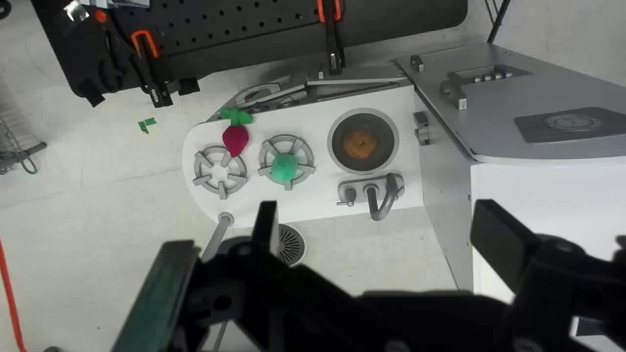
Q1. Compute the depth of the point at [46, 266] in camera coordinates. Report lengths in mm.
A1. 1708

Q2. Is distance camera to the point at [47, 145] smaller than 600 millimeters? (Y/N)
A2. N

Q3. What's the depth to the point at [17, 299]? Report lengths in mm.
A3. 1829

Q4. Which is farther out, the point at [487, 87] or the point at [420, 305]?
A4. point at [487, 87]

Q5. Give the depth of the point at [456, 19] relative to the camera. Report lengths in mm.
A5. 540

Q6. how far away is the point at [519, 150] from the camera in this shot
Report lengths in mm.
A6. 405

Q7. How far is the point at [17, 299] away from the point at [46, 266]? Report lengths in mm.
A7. 330

